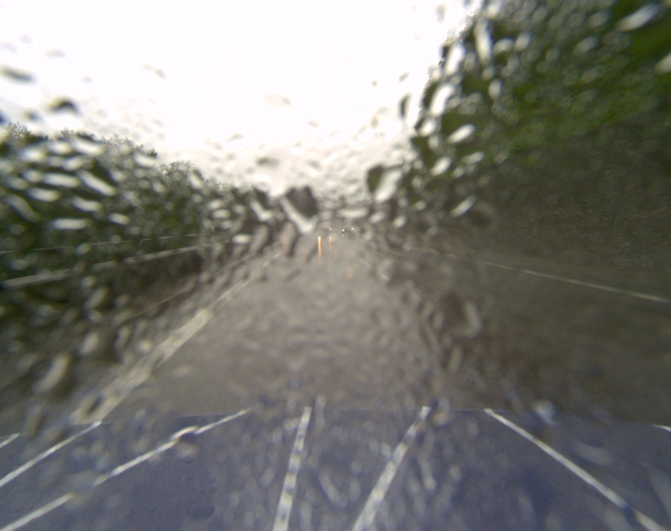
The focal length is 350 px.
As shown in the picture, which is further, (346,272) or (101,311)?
(346,272)

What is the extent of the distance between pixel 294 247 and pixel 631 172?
64.0 feet

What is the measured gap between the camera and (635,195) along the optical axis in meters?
9.15

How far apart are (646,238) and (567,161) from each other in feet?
13.9

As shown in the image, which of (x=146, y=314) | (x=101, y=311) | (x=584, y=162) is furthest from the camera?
(x=584, y=162)

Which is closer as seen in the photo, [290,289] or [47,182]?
[290,289]

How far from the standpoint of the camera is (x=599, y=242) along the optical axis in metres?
9.98

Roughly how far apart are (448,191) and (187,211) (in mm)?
25673

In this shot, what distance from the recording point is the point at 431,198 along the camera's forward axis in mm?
25338

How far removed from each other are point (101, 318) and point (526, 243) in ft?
42.8

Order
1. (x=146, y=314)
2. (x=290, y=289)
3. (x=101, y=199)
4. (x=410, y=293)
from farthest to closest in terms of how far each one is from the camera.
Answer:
1. (x=101, y=199)
2. (x=290, y=289)
3. (x=410, y=293)
4. (x=146, y=314)

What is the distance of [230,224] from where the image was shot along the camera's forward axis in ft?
182

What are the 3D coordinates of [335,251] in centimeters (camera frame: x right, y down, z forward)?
(-11, -85, 2049)

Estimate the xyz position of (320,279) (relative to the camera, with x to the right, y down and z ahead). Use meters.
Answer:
(-0.53, 0.39, 10.62)

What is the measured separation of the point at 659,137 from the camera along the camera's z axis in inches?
350

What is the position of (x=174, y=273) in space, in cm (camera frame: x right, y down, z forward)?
(-409, 18, 856)

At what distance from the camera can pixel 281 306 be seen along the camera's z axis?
7241 millimetres

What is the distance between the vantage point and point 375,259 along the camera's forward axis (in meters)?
13.2

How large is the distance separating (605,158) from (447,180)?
13.0 metres

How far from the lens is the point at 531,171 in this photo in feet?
45.0

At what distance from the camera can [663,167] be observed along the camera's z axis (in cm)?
854

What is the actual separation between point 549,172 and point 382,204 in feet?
120

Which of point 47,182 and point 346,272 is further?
point 47,182
